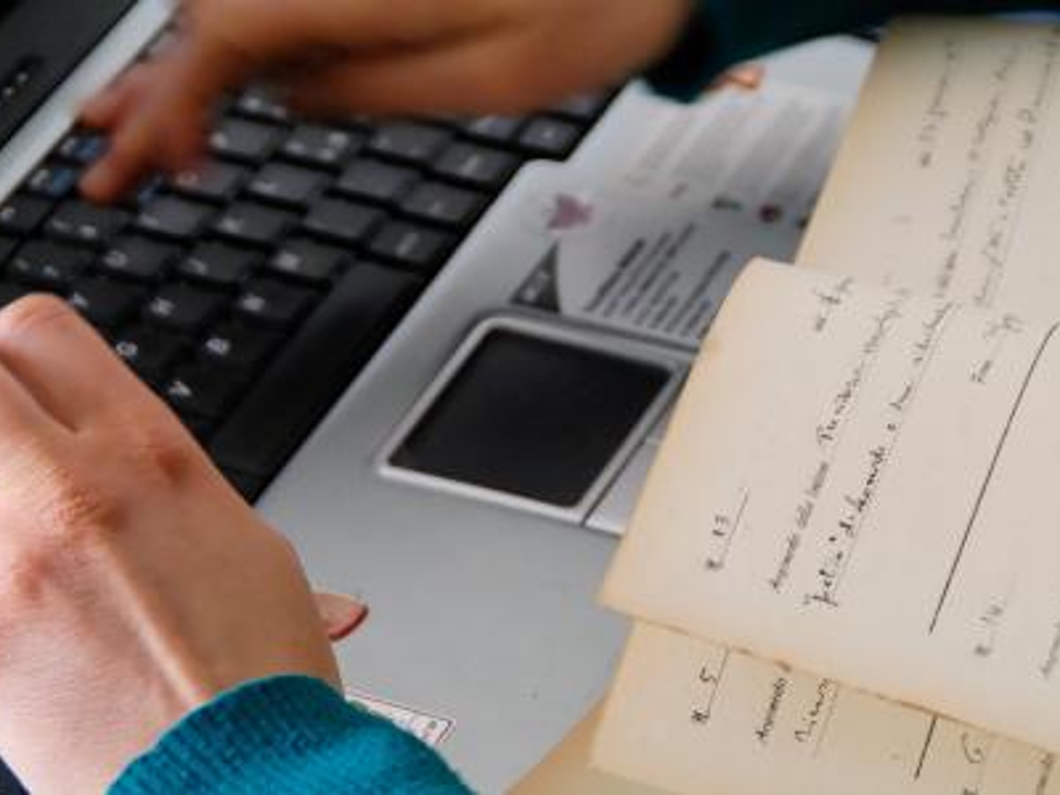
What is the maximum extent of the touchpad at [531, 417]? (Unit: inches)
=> 3.3 inches
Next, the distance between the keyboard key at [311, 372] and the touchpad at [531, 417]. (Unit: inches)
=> 2.6 inches
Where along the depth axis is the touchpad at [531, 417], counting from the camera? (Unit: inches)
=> 34.0 inches
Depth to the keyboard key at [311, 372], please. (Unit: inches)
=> 34.3 inches
